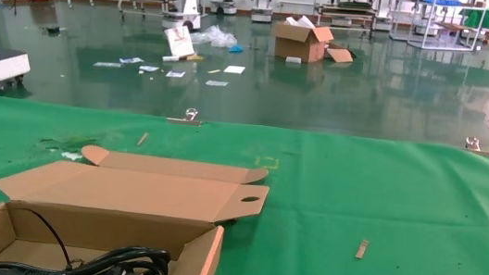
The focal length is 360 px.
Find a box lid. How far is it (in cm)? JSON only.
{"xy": [68, 183], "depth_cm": 47.1}
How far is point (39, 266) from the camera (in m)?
0.382
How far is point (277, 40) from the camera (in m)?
4.280
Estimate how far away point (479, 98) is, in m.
3.517
